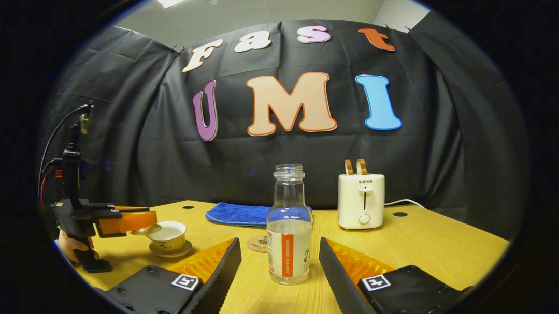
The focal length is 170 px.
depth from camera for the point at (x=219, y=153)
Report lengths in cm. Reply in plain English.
Maybe 73.1 cm.

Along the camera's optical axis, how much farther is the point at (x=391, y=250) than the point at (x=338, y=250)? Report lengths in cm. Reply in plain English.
Approximately 10.6 cm.

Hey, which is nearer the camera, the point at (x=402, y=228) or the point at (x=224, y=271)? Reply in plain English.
The point at (x=224, y=271) is closest.

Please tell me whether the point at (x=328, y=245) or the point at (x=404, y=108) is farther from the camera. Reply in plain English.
The point at (x=404, y=108), it's more distant.

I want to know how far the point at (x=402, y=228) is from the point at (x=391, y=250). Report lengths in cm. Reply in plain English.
About 13.6 cm, straight-line.

